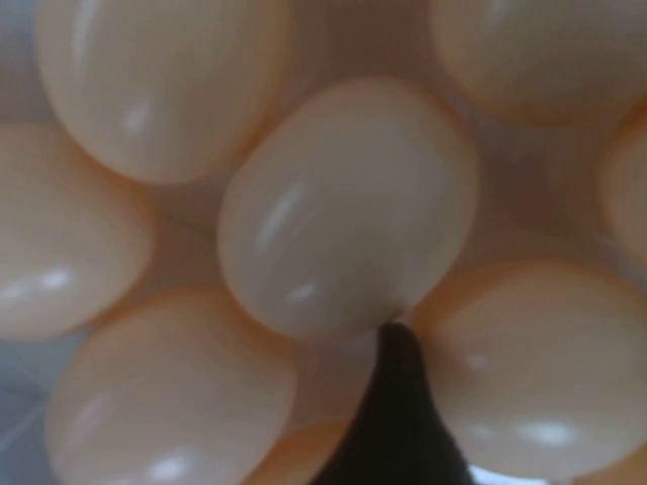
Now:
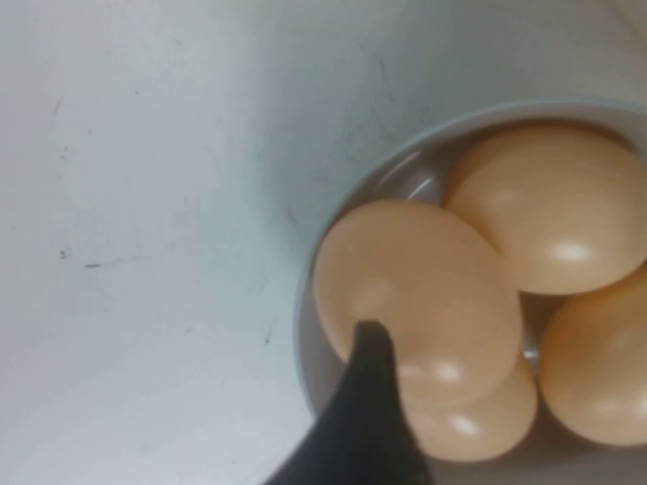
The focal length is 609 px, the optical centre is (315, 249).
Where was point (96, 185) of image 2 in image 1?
out of view
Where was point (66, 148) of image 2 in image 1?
out of view
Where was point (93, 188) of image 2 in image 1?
out of view
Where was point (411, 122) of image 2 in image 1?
out of view
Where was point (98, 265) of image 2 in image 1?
out of view
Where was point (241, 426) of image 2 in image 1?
out of view
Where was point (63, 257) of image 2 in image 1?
out of view
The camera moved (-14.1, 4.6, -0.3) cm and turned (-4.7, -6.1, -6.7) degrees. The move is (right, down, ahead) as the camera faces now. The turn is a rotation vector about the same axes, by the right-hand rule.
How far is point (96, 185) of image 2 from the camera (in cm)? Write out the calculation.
In image 1: out of view, so can't triangulate
Depth ≈ 21.1 cm
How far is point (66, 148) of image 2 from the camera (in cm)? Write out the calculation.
In image 1: out of view, so can't triangulate
Depth ≈ 21.0 cm
